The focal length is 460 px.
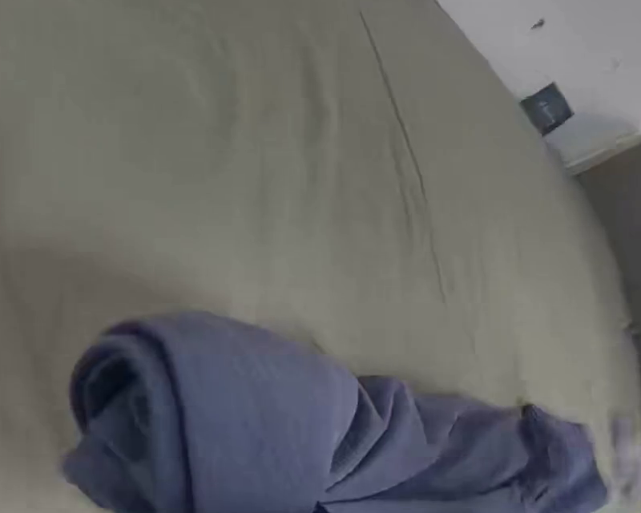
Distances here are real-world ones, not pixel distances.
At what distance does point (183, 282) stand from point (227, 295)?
0.027m

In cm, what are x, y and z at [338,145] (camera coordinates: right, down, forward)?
(1.6, -9.3, 37.5)

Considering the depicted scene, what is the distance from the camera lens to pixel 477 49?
116.3 centimetres

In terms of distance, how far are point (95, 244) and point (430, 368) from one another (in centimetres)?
26.9

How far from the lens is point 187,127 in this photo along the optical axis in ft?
0.870

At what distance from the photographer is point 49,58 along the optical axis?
0.212 metres

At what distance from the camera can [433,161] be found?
20.04 inches

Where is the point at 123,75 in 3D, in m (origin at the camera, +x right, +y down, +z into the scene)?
(-0.115, -0.112, 0.245)

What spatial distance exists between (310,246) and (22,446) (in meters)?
0.211

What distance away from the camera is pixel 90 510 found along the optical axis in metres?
0.152

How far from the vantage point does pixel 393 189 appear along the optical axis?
1.354 feet

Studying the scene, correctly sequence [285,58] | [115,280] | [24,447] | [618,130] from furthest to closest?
1. [618,130]
2. [285,58]
3. [115,280]
4. [24,447]

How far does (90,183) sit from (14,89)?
0.069m

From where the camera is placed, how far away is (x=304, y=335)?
27.0cm

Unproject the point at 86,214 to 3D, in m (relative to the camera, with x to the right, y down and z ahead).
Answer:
(-0.112, -0.023, 0.200)

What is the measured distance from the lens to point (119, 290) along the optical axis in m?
0.199

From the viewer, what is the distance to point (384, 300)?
0.339 metres

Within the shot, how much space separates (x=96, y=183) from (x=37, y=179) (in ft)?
0.102

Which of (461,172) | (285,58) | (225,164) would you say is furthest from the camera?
(461,172)

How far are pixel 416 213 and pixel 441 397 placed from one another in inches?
6.94

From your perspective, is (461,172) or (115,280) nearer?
(115,280)

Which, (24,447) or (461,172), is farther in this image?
(461,172)

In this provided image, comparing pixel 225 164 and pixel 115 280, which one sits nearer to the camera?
pixel 115 280
